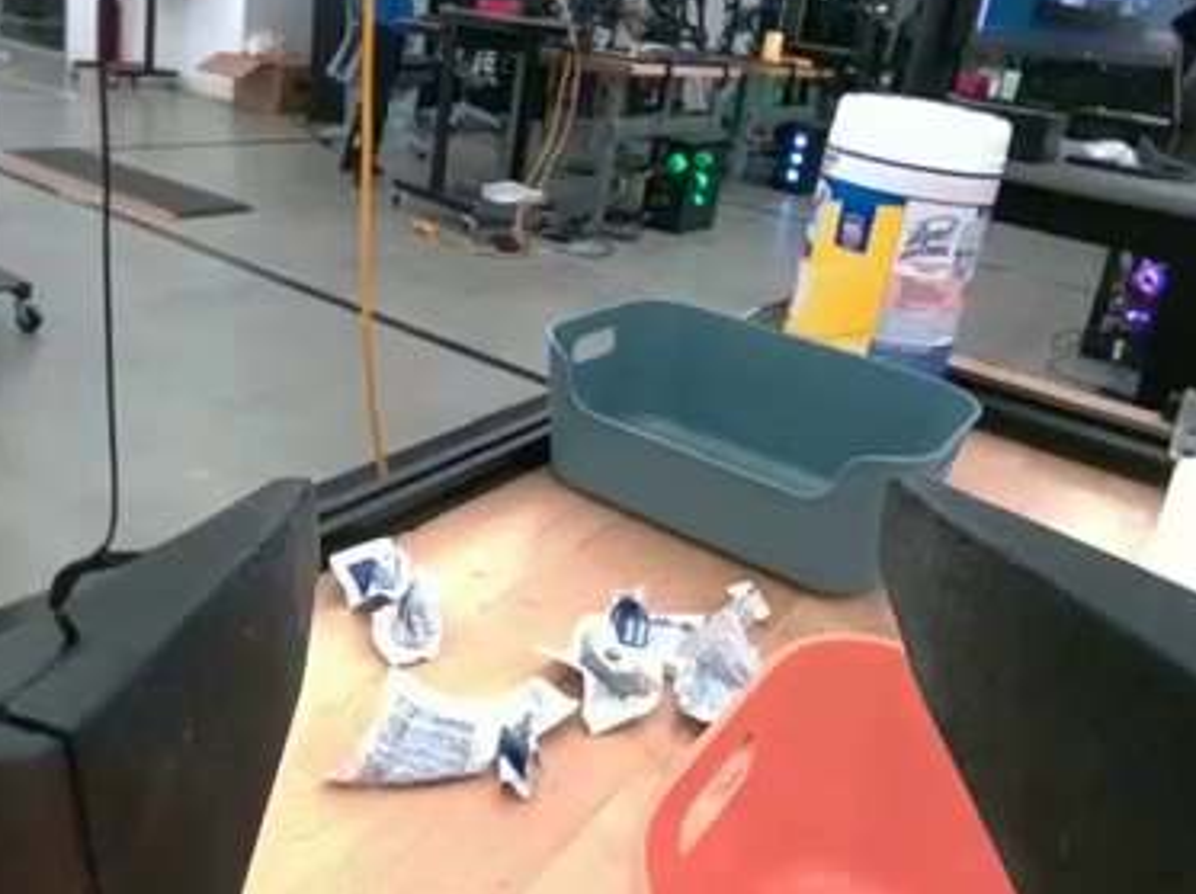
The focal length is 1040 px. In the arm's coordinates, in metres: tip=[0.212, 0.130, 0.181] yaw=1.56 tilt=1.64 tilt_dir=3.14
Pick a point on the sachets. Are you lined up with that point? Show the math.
Sachets: pixel (524, 706)
Spot straight below the gripper: below the picture
Error right in the picture ~ 0.020 m
Error up in the picture ~ 0.220 m
Picture right, in the arm's axes = (cos(yaw), sin(yaw)) = (cos(1.56), sin(1.56)) = (0.011, 1.000)
Picture up, in the arm's axes = (-sin(yaw), cos(yaw)) = (-1.000, 0.011)
Move = error right * picture right + error up * picture up = 0.020 * (0.011, 1.000) + 0.220 * (-1.000, 0.011) = (-0.220, 0.022) m
Target = tip + move = (0.212, 0.130) + (-0.220, 0.022) = (-0.008, 0.152) m
Distance to move = sqrt((-0.220)**2 + 0.022**2) = 0.221 m
Lined up (within 0.02 m)? 0.221 >= 0.02, so no
